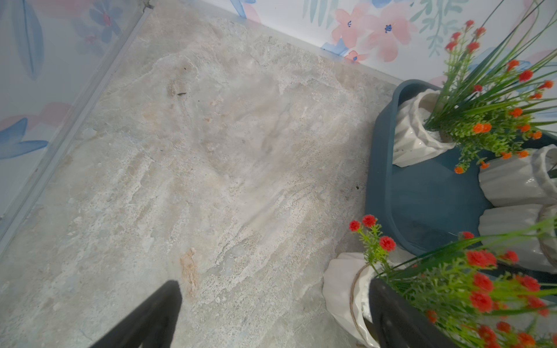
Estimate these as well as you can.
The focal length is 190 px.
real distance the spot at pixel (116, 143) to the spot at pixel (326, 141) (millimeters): 311
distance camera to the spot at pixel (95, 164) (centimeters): 25.7
